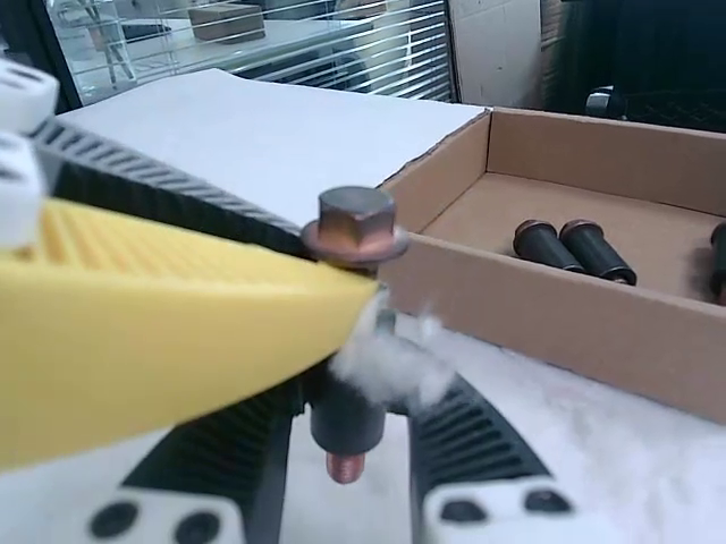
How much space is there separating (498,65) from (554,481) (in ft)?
4.388

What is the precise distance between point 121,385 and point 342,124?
0.429 meters

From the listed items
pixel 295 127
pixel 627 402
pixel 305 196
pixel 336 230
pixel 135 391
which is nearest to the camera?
pixel 135 391

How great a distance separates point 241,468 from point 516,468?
0.149 feet

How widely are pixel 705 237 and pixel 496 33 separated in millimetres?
1132

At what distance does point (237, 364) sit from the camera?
74 mm

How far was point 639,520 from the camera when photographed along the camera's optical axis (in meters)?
0.139

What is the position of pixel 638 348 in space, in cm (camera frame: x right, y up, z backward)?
(8.2, -2.4, -16.2)

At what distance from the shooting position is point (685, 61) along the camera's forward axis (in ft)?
1.933

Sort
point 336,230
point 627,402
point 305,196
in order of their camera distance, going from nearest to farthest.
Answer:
point 336,230 → point 627,402 → point 305,196

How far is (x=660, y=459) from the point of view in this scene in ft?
0.504

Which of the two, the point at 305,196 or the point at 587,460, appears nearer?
the point at 587,460

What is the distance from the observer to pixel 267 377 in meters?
0.081

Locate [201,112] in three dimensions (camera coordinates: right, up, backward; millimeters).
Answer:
(-184, 167, -538)

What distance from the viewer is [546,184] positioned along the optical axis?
31.0 centimetres

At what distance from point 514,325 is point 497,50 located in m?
1.230

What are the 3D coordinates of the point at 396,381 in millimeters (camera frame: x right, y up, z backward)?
(4, -22, -104)

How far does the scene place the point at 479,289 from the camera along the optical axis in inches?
7.22

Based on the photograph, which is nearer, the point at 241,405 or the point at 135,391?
the point at 135,391

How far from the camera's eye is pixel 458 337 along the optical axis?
0.204 metres

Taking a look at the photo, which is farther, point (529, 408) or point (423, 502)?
point (529, 408)

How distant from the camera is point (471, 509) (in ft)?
0.247

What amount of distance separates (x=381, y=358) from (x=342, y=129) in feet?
1.239
